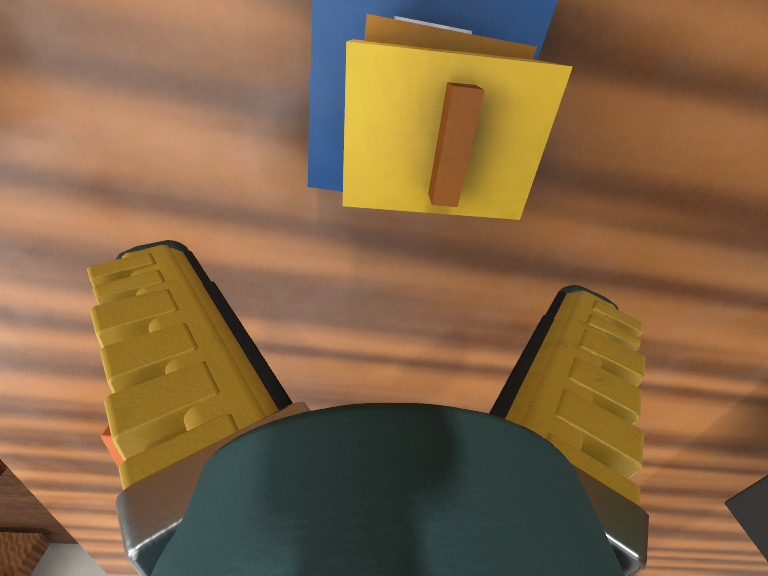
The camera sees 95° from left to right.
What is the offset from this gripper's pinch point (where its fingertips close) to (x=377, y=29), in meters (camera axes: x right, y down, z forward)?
(0.000, -0.066, -0.035)

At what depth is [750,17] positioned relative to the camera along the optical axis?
14.4cm

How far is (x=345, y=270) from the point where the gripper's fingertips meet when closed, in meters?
0.098

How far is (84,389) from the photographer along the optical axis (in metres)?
0.272

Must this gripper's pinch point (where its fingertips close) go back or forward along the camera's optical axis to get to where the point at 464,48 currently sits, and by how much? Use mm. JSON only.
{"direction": "back", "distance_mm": 32}

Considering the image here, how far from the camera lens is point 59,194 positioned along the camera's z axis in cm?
18.2

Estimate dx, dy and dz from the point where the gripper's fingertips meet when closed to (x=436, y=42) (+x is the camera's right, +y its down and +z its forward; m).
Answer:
(0.014, -0.064, -0.033)

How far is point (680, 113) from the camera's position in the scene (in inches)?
6.51

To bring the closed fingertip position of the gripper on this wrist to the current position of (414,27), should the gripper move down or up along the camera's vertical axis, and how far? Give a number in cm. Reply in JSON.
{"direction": "up", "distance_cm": 6.7}

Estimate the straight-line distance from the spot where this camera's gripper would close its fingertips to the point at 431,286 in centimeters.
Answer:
10.8

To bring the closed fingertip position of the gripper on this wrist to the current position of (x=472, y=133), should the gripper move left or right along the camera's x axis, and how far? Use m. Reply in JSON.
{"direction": "right", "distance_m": 0.020}

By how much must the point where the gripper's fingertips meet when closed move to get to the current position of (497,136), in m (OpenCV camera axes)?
(0.027, -0.039, -0.039)

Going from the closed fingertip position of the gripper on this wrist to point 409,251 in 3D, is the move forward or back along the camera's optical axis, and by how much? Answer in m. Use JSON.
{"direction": "forward", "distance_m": 0.088}

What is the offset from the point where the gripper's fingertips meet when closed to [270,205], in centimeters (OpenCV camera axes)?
(-5.9, -4.9, 6.9)

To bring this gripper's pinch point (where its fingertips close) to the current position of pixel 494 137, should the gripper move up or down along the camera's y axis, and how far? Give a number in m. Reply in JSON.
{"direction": "up", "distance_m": 0.039}

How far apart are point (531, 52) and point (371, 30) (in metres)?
0.040

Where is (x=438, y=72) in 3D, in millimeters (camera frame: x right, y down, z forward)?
(11, -44, 72)

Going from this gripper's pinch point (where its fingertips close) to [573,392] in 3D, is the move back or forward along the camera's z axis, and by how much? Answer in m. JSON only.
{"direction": "back", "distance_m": 0.044}
